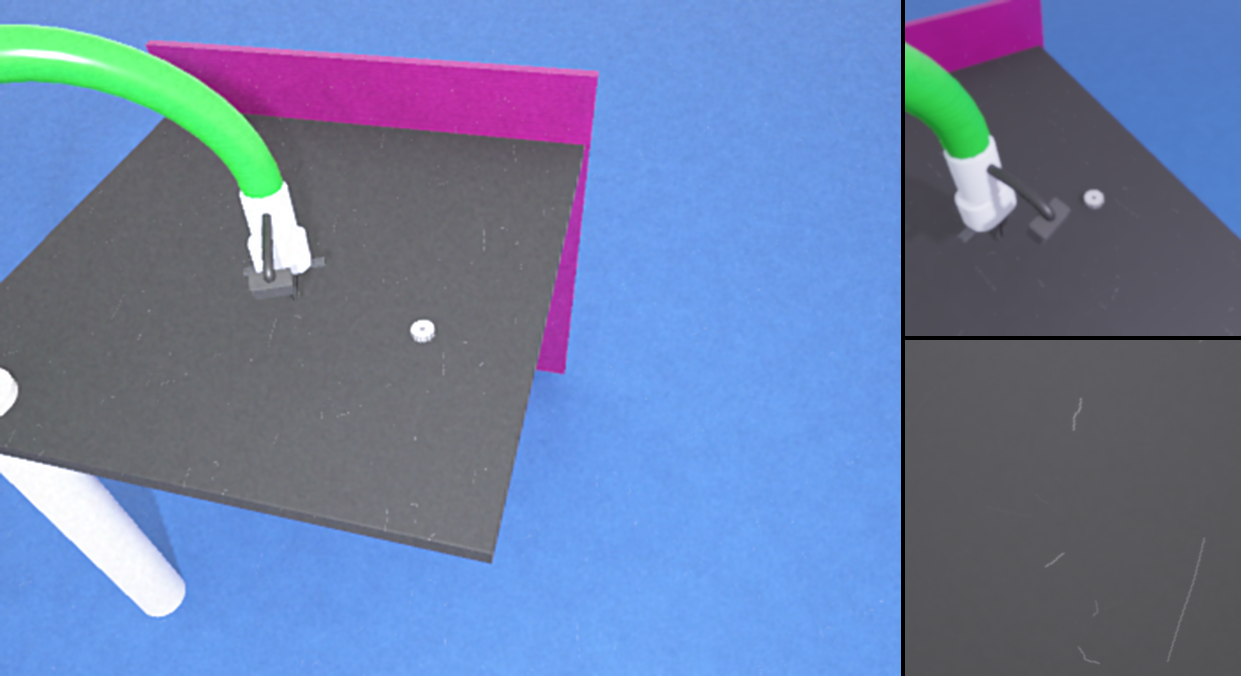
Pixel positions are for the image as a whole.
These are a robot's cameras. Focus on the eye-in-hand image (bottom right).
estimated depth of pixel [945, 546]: 0.174 metres
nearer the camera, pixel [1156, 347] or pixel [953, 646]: pixel [1156, 347]
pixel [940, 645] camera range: 0.187 metres
